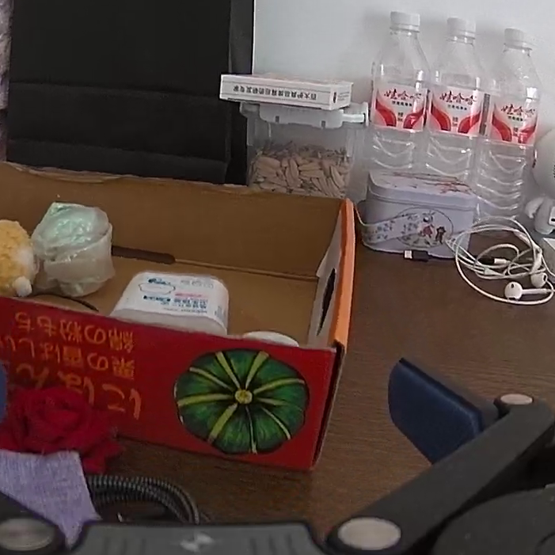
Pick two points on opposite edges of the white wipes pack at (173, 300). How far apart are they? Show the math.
Actual size ≈ 6.0 cm
Edges: (122, 294), (228, 307)
Apparent size = sqrt((228 - 122)^2 + (307 - 294)^2) = 107 px
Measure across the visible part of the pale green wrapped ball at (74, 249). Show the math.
Actual size ≈ 5.5 cm
Edges: (33, 251), (111, 248)
Apparent size = sqrt((111 - 33)^2 + (251 - 248)^2) = 78 px
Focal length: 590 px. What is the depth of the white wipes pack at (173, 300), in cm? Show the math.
Distance = focal length * actual size / apparent size = 590 * 6.0 / 107 = 33.1 cm
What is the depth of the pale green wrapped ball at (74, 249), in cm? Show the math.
Distance = focal length * actual size / apparent size = 590 * 5.5 / 78 = 41.6 cm
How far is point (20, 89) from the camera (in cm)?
62.4
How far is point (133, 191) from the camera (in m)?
0.48
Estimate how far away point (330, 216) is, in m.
0.44
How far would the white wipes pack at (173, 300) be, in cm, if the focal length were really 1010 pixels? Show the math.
Distance = focal length * actual size / apparent size = 1010 * 6.0 / 107 = 56.6 cm
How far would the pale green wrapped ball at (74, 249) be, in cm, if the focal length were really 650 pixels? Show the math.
Distance = focal length * actual size / apparent size = 650 * 5.5 / 78 = 45.8 cm
